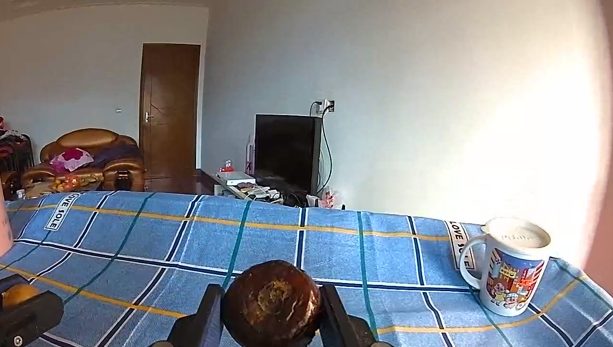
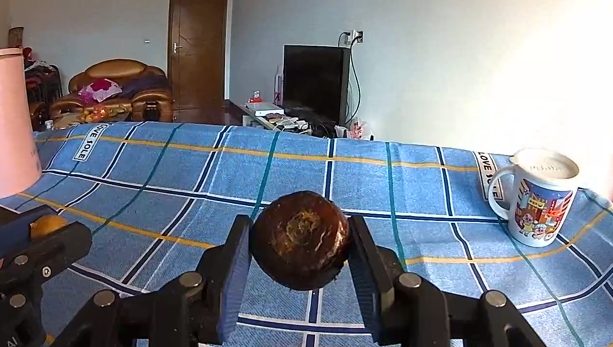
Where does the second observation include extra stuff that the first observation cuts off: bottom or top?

bottom

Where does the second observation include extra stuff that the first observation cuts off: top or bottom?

bottom

